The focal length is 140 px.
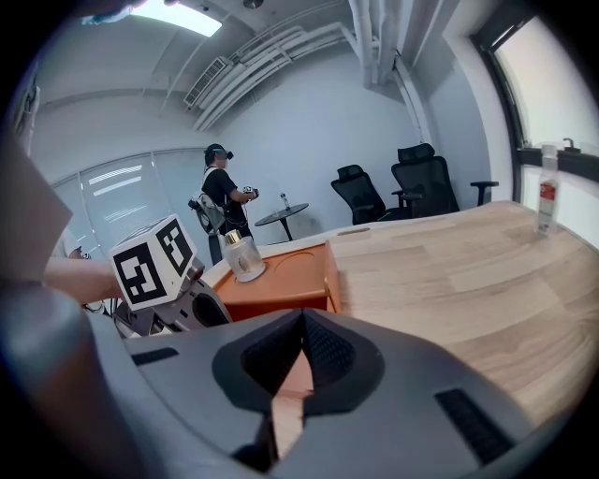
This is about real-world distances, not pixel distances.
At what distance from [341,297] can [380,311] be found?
7.5 cm

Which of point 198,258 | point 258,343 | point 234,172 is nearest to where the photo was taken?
point 258,343

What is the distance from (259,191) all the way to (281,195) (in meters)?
0.619

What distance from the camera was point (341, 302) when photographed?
0.232 meters

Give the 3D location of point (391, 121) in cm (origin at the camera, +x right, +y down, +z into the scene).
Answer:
(110.0, -144.7, 125.1)

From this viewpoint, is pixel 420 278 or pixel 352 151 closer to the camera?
pixel 420 278

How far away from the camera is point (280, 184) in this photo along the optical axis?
2189 mm

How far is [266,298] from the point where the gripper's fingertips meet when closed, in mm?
114

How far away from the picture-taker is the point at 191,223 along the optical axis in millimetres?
1810

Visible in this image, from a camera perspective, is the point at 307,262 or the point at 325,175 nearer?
the point at 307,262

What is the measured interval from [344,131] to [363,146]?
313 millimetres

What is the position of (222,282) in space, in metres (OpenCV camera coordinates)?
(-0.178, 0.097, 0.285)

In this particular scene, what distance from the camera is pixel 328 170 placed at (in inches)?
72.31

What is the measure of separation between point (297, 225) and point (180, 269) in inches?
91.43

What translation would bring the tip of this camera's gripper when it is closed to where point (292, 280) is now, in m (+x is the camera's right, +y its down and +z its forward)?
(-0.008, 0.014, 0.119)

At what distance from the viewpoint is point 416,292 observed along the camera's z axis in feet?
0.603

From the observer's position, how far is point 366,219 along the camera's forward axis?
1207mm

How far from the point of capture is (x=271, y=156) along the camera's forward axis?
6.651 ft

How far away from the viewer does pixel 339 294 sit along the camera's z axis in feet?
0.790

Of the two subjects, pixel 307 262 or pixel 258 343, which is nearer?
pixel 258 343

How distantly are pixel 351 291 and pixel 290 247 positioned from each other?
0.348 meters

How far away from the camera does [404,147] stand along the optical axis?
133.0 centimetres

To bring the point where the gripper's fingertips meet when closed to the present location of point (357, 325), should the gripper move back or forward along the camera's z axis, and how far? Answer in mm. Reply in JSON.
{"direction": "back", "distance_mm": 33}

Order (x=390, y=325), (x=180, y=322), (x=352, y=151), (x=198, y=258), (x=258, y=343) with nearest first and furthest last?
(x=258, y=343), (x=180, y=322), (x=390, y=325), (x=352, y=151), (x=198, y=258)

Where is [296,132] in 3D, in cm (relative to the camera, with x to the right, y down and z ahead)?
(-8.1, -153.2, 174.2)

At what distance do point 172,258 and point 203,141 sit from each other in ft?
9.995

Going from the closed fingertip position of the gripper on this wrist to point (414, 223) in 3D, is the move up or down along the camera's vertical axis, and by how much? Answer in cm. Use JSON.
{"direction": "up", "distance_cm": 10.5}
